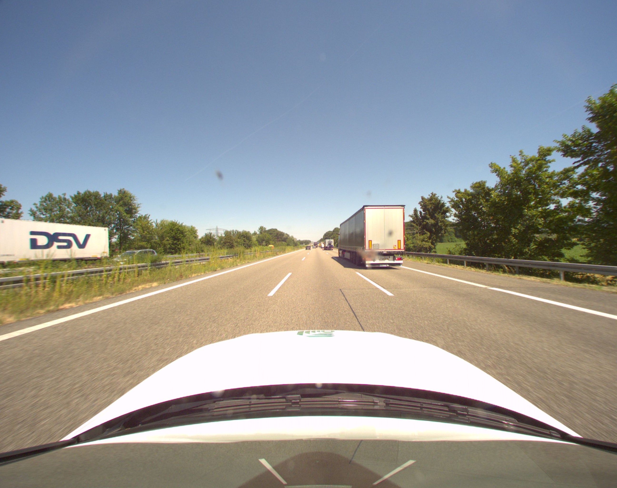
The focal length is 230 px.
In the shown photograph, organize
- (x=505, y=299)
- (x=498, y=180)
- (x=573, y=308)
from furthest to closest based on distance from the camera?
(x=498, y=180)
(x=505, y=299)
(x=573, y=308)

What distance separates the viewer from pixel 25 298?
19.3ft

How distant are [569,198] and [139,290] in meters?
24.2

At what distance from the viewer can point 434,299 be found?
6482 mm

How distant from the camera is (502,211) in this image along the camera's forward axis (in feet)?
53.0

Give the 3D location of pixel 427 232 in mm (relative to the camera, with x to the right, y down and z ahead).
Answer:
(14978, -1280, 30142)

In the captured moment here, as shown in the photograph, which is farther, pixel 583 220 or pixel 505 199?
pixel 505 199

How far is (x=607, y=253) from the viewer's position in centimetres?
1039

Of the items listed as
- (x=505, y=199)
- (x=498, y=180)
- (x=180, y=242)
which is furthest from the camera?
(x=180, y=242)

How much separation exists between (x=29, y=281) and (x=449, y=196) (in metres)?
25.5

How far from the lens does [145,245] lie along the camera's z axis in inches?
1590

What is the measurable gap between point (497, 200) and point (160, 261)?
21.5m

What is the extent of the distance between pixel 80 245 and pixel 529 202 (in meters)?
34.5

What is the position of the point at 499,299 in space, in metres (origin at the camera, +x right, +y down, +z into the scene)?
(5.14, 1.55, 6.36)

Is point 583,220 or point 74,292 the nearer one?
point 74,292

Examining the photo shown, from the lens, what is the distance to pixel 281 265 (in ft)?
61.6

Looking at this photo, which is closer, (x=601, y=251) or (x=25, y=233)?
(x=601, y=251)

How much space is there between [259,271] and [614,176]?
17.5m

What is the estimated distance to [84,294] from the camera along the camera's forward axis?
279 inches

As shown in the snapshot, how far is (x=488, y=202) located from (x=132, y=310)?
22.1 m

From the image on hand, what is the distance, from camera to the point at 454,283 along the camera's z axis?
358 inches

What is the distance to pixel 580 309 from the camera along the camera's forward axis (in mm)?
5356

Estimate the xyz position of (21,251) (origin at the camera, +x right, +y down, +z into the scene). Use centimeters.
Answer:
(-1999, 61, 1583)
